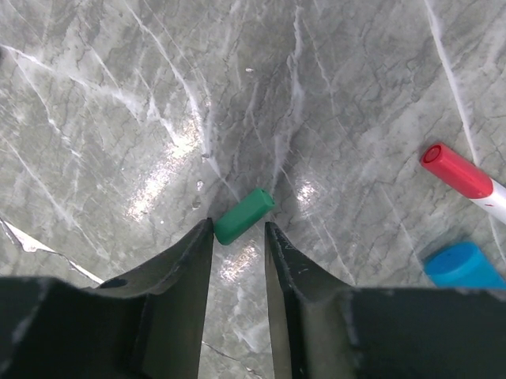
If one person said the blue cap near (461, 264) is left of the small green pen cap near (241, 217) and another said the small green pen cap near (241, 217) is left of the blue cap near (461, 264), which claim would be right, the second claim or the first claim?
the second claim
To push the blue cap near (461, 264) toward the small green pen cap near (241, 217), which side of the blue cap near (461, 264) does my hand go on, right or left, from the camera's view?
right
